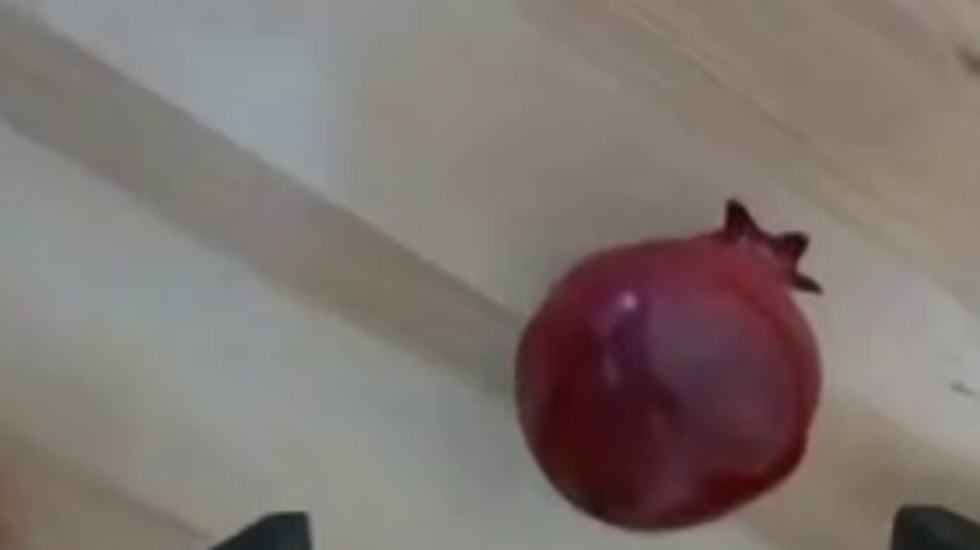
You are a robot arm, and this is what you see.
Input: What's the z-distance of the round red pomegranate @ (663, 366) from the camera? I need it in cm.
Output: 15.8cm
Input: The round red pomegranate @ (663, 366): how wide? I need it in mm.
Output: 44mm
